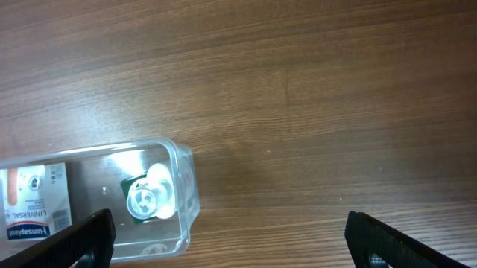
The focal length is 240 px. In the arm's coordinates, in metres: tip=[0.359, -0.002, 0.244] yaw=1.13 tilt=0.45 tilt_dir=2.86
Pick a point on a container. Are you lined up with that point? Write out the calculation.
Container: at (101, 164)
Where the gripper would land: (250, 160)
Offset right in the image ≈ -0.232 m
Offset up in the image ≈ -0.011 m
Image right, in the arm's axes = (cos(yaw), sin(yaw)) = (cos(1.13), sin(1.13)) = (0.427, 0.904)
Image up, in the arm's axes = (-sin(yaw), cos(yaw)) = (-0.904, 0.427)
Move = offset right × image right + offset up × image up = -0.232 × (0.427, 0.904) + (-0.011) × (-0.904, 0.427) = (-0.089, -0.214) m
Goal = tip + move = (0.359, -0.002) + (-0.089, -0.214) = (0.270, -0.216) m
Length of the move = √((-0.089)² + (-0.214)²) = 0.232 m
Lined up (within 0.02 m)? 0.232 ≥ 0.02, so no
